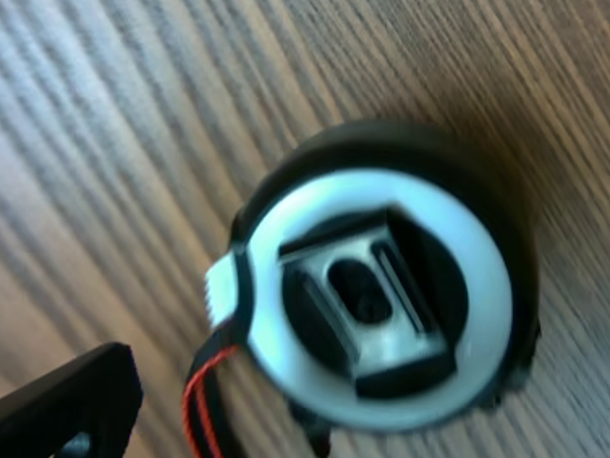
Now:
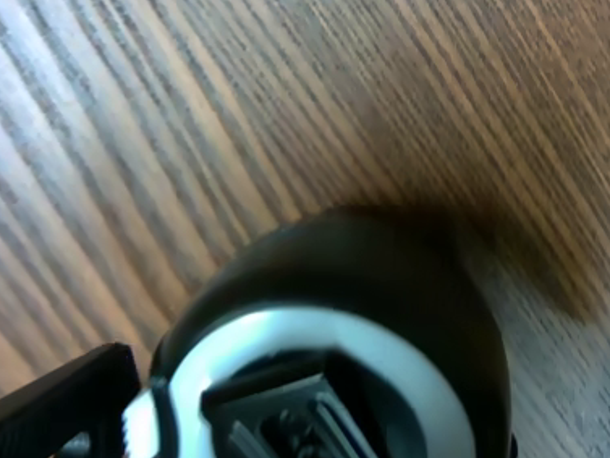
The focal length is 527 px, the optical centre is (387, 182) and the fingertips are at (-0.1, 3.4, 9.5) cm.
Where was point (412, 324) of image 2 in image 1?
[460, 187]
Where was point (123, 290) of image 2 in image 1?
[186, 198]
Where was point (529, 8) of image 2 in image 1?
out of view
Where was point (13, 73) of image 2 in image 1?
out of view
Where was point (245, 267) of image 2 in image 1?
[309, 149]
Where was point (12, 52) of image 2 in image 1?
out of view
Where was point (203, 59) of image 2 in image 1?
out of view
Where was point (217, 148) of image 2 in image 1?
[274, 65]
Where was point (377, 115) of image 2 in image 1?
[417, 33]
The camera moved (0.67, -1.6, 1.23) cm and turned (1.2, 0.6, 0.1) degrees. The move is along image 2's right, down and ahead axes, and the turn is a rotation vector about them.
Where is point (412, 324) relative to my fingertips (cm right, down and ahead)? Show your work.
Same point in image 1: (460, 187)
Lens distortion: small
With the camera's turn undone = (460, 187) rotated by (-1.2, -0.6, -0.1) degrees = (454, 198)
Shift in y = 198 − 324 = -126 px
Pixels from centre = 198 − 182 = 16 px
Depth = (focal length × move down − pixels from centre × move ahead) / shift = (527 × (-1.6) − 16 × 1.23) / (-126) = (-843.2 − 19.68) / (-126) = -862.88 / (-126) = 6.8 cm
Right of the camera = (x − centre x) × depth / focal length = (412 − 387) × 6.8 / 527 = 0.3 cm
Down from the camera = (y − centre y) × depth / focal length = (324 − 182) × 6.8 / 527 = 1.8 cm
From the fingertips = (right, down, depth) − fingertips = (0.3, 1.8, 6.8) − (-0.1, 3.4, 9.5) = (0.4, -1.6, -2.7) cm
Between the fingers? no
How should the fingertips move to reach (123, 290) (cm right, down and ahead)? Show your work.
Same point in image 1: (186, 198)
Lens distortion: small
With the camera's turn undone = (186, 198) rotated by (-1.2, -0.6, -0.1) degrees = (180, 210)
Shift in y = 210 − 290 = -80 px
Pixels from centre = 210 − 182 = 28 px
Depth = (focal length × move down − pixels from centre × move ahead) / shift = (527 × (-1.6) − 28 × 1.23) / (-80) = (-843.2 − 34.44) / (-80) = -877.64 / (-80) = 11.0 cm
Right of the camera = (x − centre x) × depth / focal length = (123 − 387) × 11.0 / 527 = -5.5 cm
Down from the camera = (y − centre y) × depth / focal length = (290 − 182) × 11.0 / 527 = 2.3 cm
From the fingertips = (right, down, depth) − fingertips = (-5.5, 2.3, 11.0) − (-0.1, 3.4, 9.5) = (-5.4, -1.1, 1.5) cm
Between the fingers? no
